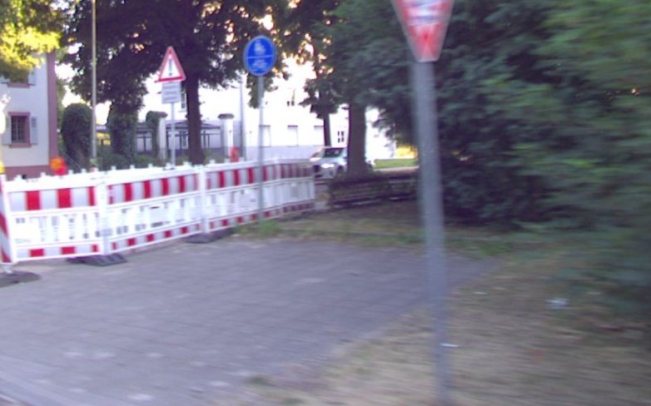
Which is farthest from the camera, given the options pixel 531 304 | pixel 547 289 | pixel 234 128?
pixel 234 128

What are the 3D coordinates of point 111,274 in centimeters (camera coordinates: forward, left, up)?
(966, 253, -83)

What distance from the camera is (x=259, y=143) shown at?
191 feet

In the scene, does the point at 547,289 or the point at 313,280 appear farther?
the point at 313,280

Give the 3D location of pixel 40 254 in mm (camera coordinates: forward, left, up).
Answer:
(10149, 3591, -654)

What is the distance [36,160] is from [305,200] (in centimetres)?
2856

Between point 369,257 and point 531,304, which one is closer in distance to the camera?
point 531,304

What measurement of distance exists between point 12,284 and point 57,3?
74.0ft

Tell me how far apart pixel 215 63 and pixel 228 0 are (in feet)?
8.63

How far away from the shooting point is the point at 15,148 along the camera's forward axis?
39.1 metres

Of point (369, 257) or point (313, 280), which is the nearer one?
point (313, 280)

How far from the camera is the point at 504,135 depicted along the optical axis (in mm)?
12095

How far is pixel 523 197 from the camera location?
1269 centimetres

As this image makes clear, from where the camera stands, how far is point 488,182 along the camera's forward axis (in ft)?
40.1

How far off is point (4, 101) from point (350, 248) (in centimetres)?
3197

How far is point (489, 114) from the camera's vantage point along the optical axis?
11040 millimetres

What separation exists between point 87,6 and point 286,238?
70.4ft

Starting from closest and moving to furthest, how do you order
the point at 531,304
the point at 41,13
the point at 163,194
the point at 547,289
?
the point at 531,304, the point at 547,289, the point at 163,194, the point at 41,13

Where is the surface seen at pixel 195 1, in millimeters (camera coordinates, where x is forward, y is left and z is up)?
(33057, 5228, 7964)

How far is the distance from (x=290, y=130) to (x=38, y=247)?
50.3 m

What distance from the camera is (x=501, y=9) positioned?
37.0 feet

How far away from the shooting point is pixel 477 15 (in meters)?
11.8

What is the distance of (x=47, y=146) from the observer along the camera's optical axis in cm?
4088
